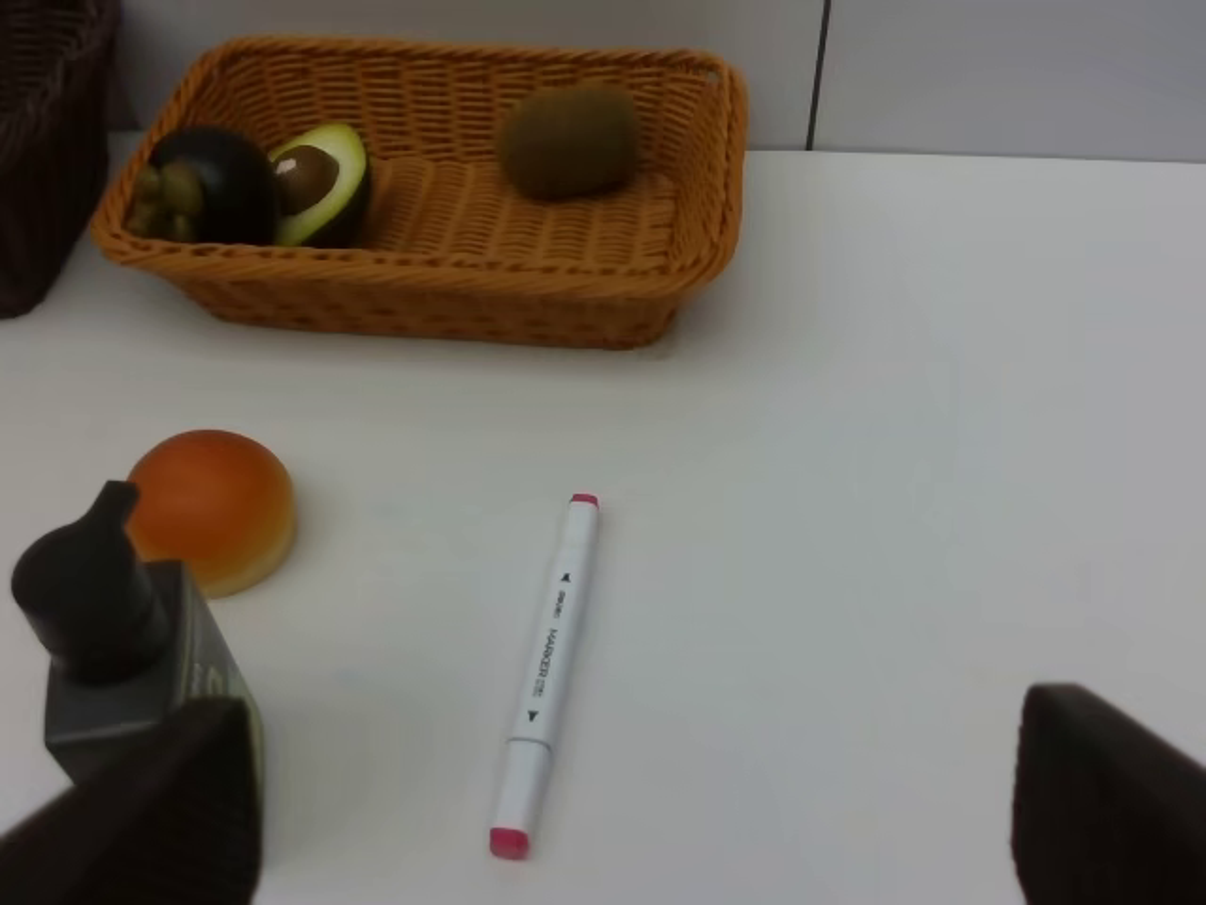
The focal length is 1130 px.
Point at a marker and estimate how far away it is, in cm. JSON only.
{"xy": [547, 658], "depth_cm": 42.6}
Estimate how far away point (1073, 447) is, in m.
0.507
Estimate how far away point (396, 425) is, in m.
0.526
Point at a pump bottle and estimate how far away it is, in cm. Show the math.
Location: (114, 632)
Edge pixels: (45, 695), (212, 616)
Apparent span = √((212 − 45)² + (695 − 616)²) = 185 px
True span ≈ 5.4 cm
Depth = focal length × true span ÷ apparent span = 1130 × 5.4 ÷ 185 = 33.0 cm
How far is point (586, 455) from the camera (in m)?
0.510
